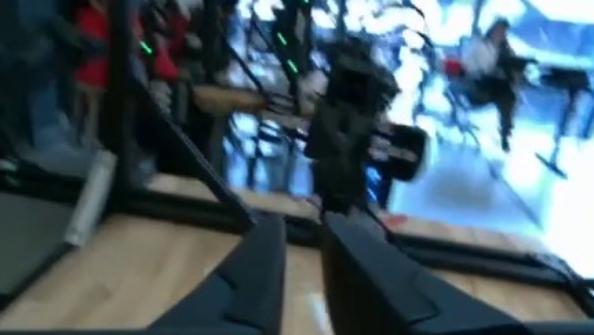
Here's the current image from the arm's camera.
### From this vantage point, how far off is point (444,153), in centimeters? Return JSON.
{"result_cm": 388.0}

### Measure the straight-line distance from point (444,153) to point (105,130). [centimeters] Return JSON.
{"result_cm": 355.3}

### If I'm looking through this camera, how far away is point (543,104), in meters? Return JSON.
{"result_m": 3.813}

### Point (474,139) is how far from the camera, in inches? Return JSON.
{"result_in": 149.4}

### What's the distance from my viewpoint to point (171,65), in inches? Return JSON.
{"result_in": 72.7}

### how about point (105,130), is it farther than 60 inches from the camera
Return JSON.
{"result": false}

